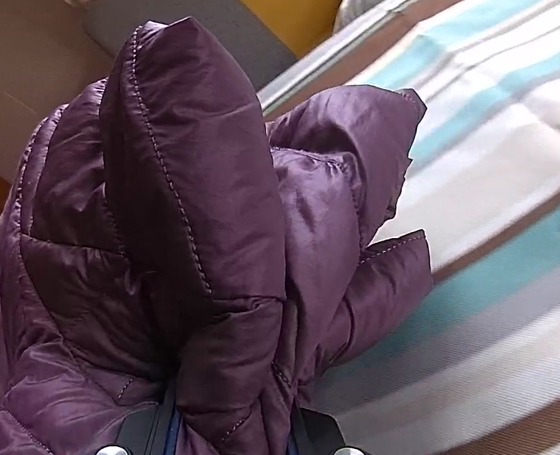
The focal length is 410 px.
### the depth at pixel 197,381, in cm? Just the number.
8.6

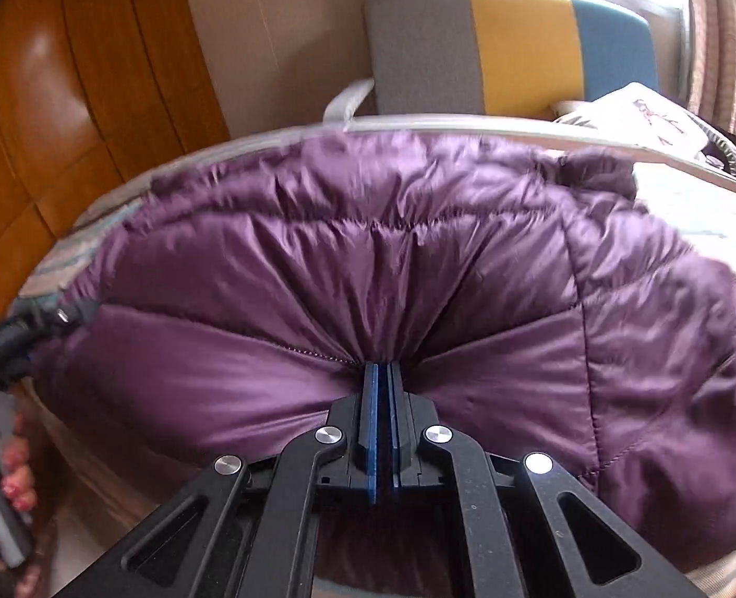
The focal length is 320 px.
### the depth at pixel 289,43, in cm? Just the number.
108.8

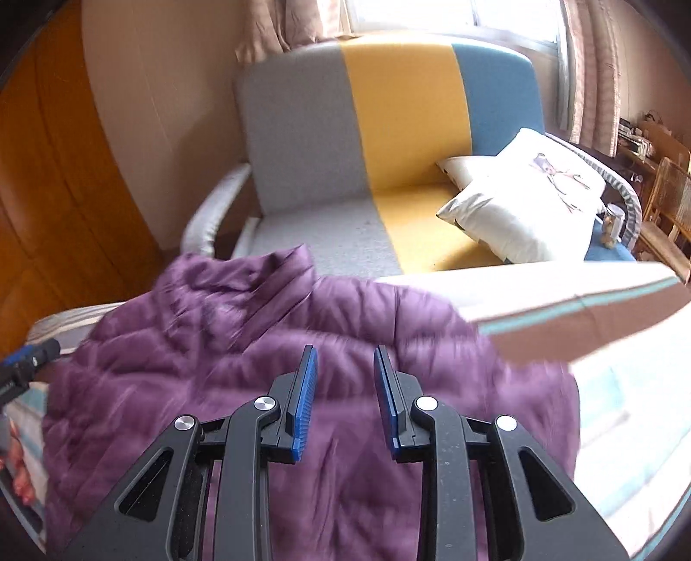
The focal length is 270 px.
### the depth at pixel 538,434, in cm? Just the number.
10.5

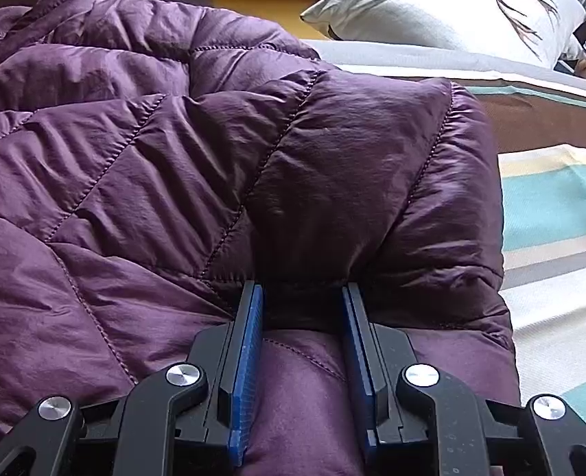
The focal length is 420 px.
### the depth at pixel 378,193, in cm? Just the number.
11.9

